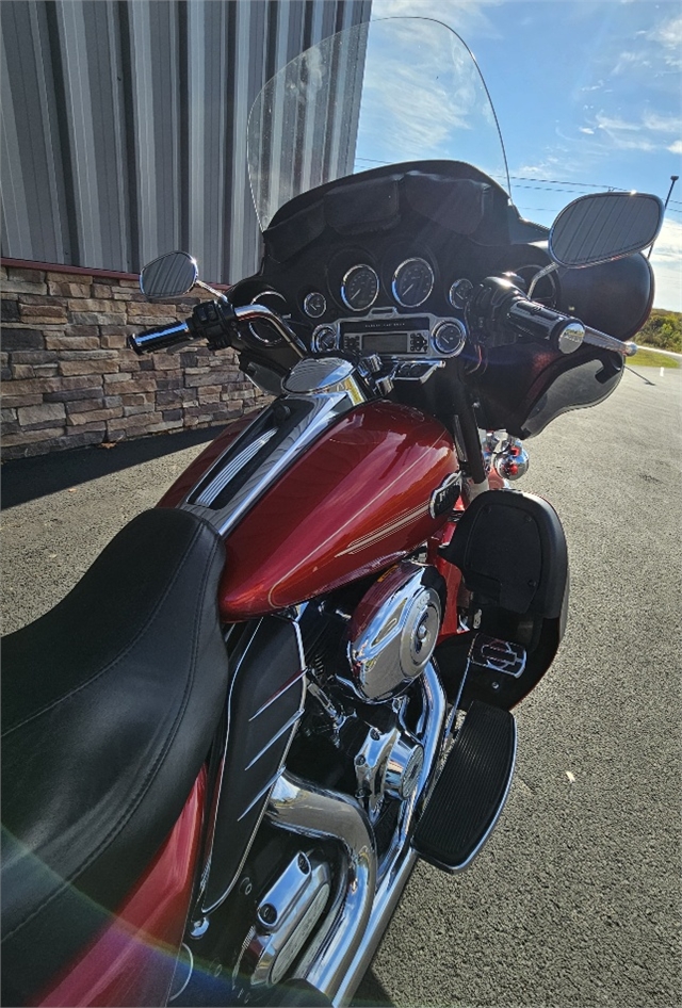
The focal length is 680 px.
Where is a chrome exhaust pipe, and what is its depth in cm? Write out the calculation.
Location: (360, 860)
Edge pixels: (322, 991), (431, 662)
Apparent size = √((431 - 322)² + (991 - 662)²) = 347 px
Physical size ≈ 47.3 cm
Depth = focal length · physical size / apparent size = 680 · 47.3 / 347 = 92.7 cm
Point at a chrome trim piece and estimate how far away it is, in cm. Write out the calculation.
Location: (276, 458)
Edge pixels: (210, 522), (346, 392)
Apparent size = √((346 - 210)² + (522 - 392)²) = 188 px
Physical size ≈ 26.5 cm
Depth = focal length · physical size / apparent size = 680 · 26.5 / 188 = 95.9 cm
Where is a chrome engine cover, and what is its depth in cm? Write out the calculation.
Location: (394, 631)
Edge pixels: (363, 699), (423, 565)
Apparent size = √((423 - 363)² + (699 - 565)²) = 147 px
Physical size ≈ 21.4 cm
Depth = focal length · physical size / apparent size = 680 · 21.4 / 147 = 99.0 cm
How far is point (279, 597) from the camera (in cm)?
84.8
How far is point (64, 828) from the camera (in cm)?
60.6
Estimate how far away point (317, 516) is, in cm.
90.5
